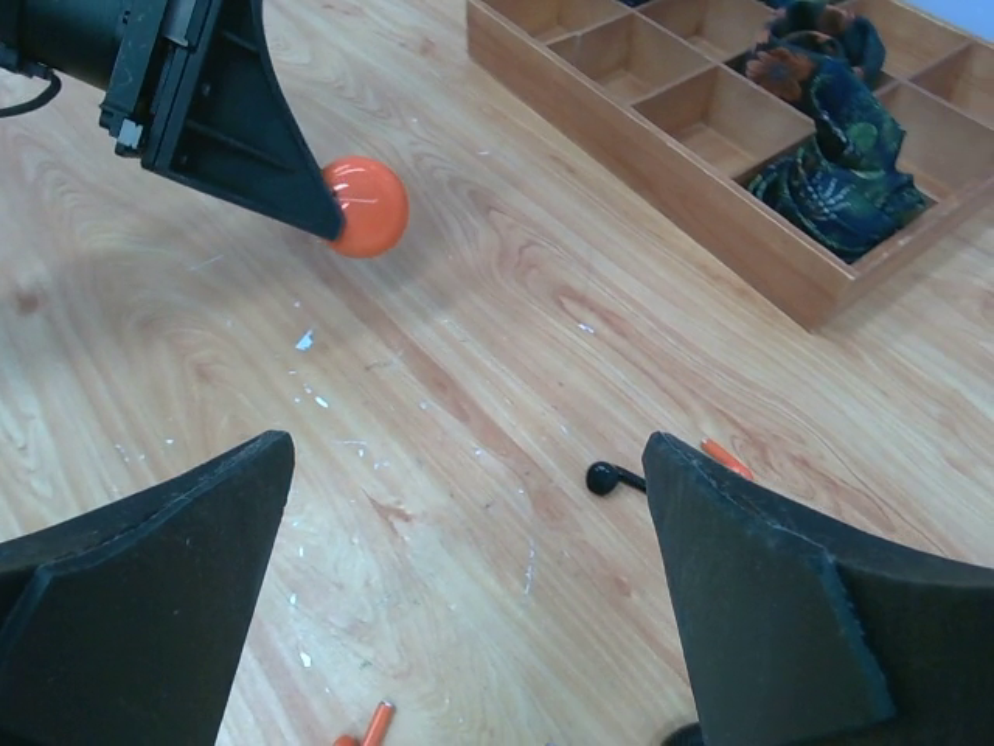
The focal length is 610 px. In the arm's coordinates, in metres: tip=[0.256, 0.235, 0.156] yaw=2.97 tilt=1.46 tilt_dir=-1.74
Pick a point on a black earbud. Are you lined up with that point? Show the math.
Black earbud: pixel (606, 474)
Going straight down, the gripper lands at: (472, 594)
Gap right in the picture ≈ 0.063 m
Gap up in the picture ≈ 0.054 m
Picture right, in the arm's axes = (cos(yaw), sin(yaw)) = (cos(2.97), sin(2.97)) = (-0.985, 0.171)
Picture up, in the arm's axes = (-sin(yaw), cos(yaw)) = (-0.171, -0.985)
Move = gap right × picture right + gap up × picture up = 0.063 × (-0.985, 0.171) + 0.054 × (-0.171, -0.985) = (-0.071, -0.042) m
Goal = tip + move = (0.256, 0.235) + (-0.071, -0.042) = (0.185, 0.193) m
Distance to move = √((-0.071)² + (-0.042)²) = 0.082 m
Lined up (within 0.02 m)? 0.082 ≥ 0.02, so no
